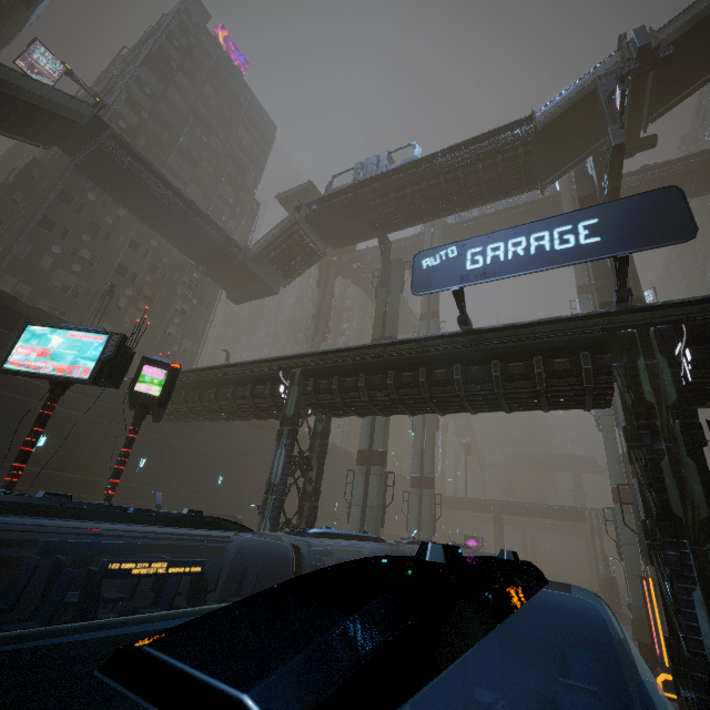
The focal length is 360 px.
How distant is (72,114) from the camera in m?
22.6

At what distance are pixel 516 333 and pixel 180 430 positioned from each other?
76.1ft

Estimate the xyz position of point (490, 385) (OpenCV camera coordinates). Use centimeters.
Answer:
(483, 108, 1261)

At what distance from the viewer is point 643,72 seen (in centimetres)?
2003

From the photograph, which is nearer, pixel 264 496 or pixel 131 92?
pixel 264 496

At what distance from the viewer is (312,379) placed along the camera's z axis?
16344 mm

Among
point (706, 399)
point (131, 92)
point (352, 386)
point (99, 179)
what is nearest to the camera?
point (706, 399)

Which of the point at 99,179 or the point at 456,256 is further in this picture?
the point at 99,179

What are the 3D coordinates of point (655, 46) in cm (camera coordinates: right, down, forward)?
(1692, -1742, 2002)

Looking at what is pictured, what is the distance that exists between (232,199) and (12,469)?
44073 mm

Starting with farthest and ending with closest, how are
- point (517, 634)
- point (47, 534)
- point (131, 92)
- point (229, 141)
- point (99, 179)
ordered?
point (229, 141) > point (131, 92) > point (99, 179) > point (47, 534) > point (517, 634)

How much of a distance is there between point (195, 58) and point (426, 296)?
138ft

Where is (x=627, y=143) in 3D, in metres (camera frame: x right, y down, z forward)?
(18.71, -14.52, 24.39)

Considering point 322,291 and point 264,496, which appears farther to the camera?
point 322,291

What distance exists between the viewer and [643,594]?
64.6 feet

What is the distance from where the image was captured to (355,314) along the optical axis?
240 ft

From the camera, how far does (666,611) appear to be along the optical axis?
10.1 metres

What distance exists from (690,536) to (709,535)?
2.61 m

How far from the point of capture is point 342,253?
169ft

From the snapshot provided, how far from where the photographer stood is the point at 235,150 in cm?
5066

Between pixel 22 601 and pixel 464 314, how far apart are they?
12.8 meters

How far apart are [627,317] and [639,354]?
3.90 ft

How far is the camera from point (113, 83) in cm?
3941
